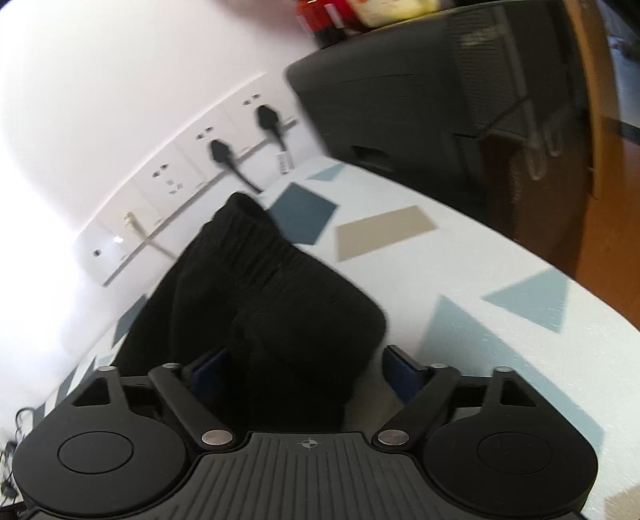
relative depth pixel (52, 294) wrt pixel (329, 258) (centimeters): 16.4
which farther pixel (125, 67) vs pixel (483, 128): pixel (125, 67)
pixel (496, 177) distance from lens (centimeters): 20.4
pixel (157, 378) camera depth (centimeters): 7.9
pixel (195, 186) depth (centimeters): 43.5
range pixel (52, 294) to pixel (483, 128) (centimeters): 68.1
